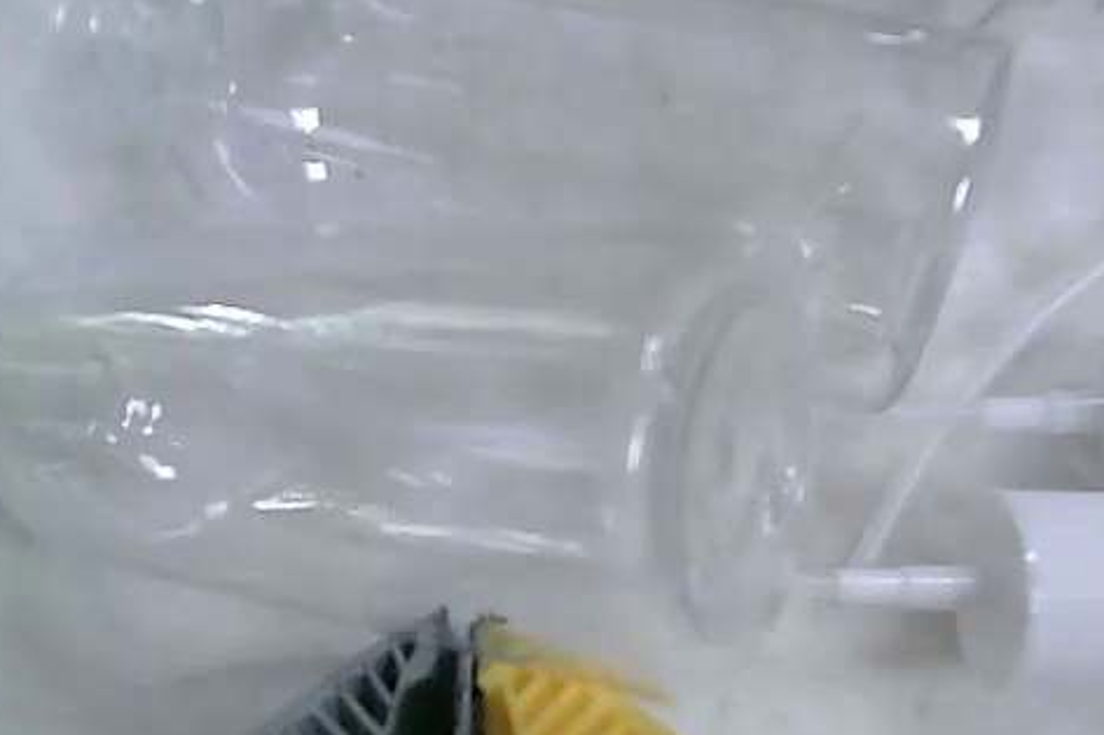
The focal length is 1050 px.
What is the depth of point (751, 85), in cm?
16.0
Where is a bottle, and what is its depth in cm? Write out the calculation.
Location: (352, 424)
Opposite edges: (369, 618), (382, 232)
Apparent size = √((382 − 369)² + (618 − 232)²) = 386 px
Physical size ≈ 5.9 cm
Depth = focal length × physical size / apparent size = 1050 × 5.9 / 386 = 16.0 cm
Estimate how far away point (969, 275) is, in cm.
15.0
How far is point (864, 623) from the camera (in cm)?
14.3
